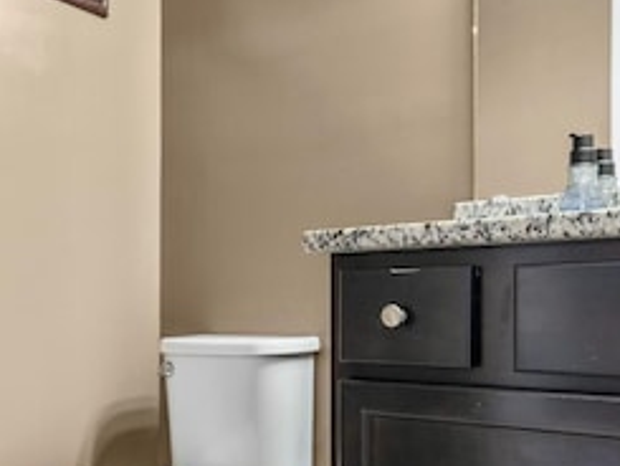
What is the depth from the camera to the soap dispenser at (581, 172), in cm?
139.6
